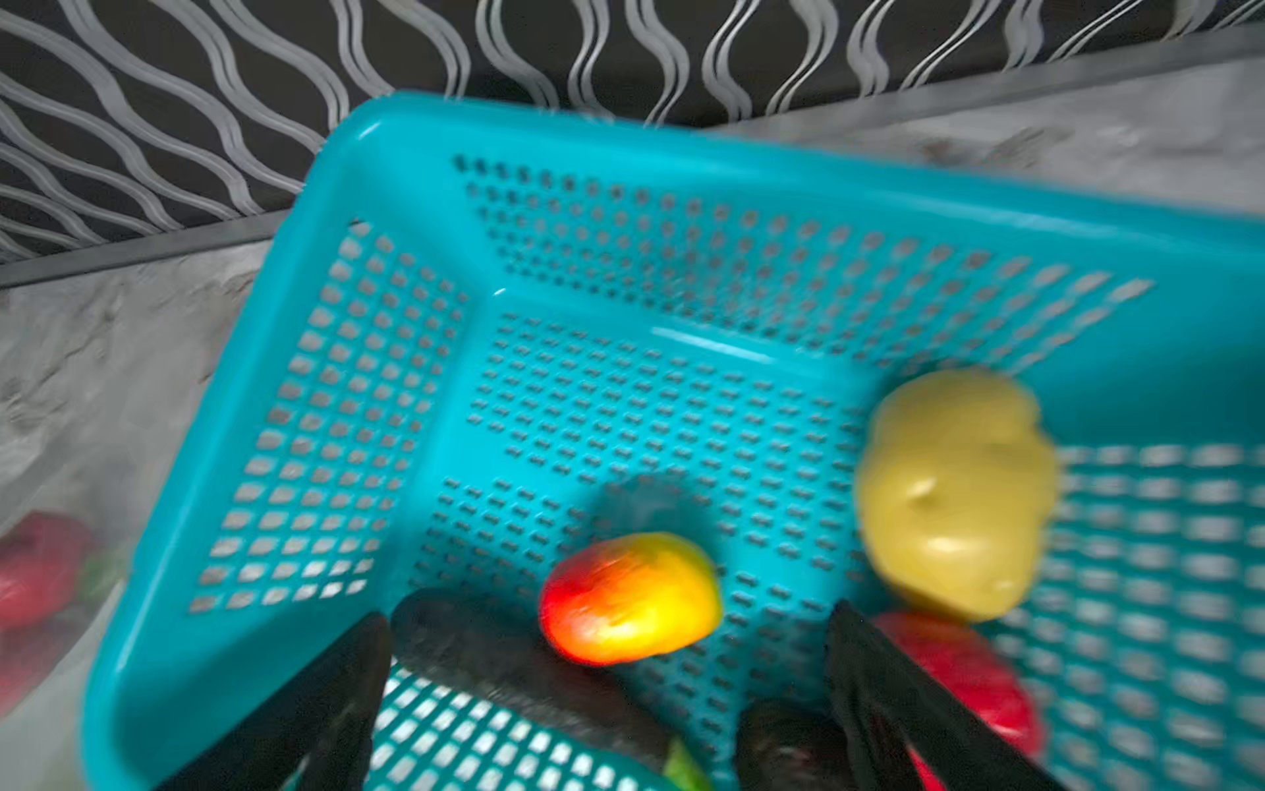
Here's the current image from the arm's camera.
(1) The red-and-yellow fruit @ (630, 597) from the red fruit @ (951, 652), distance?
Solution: 11.7 cm
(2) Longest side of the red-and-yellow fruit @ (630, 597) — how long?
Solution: 8.0 cm
